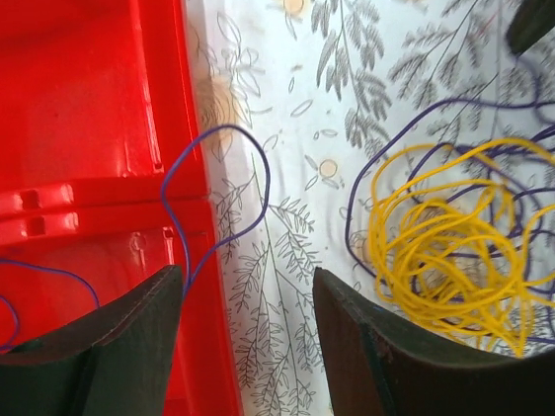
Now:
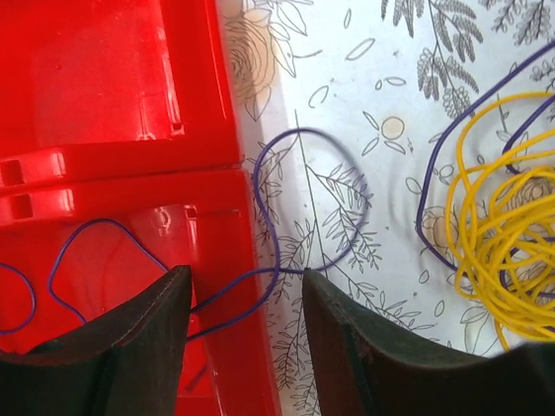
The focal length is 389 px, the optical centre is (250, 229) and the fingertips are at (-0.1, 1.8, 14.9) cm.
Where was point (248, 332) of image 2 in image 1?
[214, 337]
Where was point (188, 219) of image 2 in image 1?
[165, 239]
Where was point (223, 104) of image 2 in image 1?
[194, 148]
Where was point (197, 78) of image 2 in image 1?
[174, 129]
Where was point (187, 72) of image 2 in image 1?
[166, 124]
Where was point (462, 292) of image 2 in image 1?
[384, 298]
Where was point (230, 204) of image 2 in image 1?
[200, 228]
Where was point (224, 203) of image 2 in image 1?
[195, 227]
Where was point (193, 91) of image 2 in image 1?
[171, 137]
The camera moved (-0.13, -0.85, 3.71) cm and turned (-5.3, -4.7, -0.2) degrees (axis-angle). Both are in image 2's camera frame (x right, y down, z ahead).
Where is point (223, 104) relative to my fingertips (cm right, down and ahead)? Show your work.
Same point in image 1: (194, 148)
Lens distortion: small
Corrected for the turn = (194, 148) rotated by (5.3, 4.7, 0.2) degrees = (226, 110)
Parallax in y = 110 - 104 = 6 px, too small to triangulate
Depth by eye ≈ 13.9 cm
Right of the camera = (x - centre x) * depth / focal length = (223 - 250) * 13.9 / 389 = -1.0 cm
Down from the camera = (y - centre y) * depth / focal length = (104 - 229) * 13.9 / 389 = -4.5 cm
Offset = (right, down, depth) - fingertips = (-1.0, -4.5, 13.9) - (-0.1, 1.8, 14.9) = (-0.9, -6.3, -1.0) cm
Between the fingers? no
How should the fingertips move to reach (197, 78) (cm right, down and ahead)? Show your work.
Same point in image 1: (174, 129)
Lens distortion: small
Corrected for the turn = (174, 129) rotated by (5.3, 4.7, 0.2) degrees = (205, 91)
Parallax in y = 91 - 78 = 13 px
Pixels from centre = 91 - 229 = -138 px
Depth = (focal length * move down - pixels from centre * move ahead) / parallax = (389 * (-0.85) - (-138) * 3.71) / 13 = (-330.65 - (-511.98)) / 13 = 181.33 / 13 = 13.9 cm
Right of the camera = (x - centre x) * depth / focal length = (197 - 250) * 13.9 / 389 = -1.9 cm
Down from the camera = (y - centre y) * depth / focal length = (78 - 229) * 13.9 / 389 = -5.4 cm
Offset = (right, down, depth) - fingertips = (-1.9, -5.4, 13.9) - (-0.1, 1.8, 14.9) = (-1.8, -7.2, -1.0) cm
Between the fingers? no
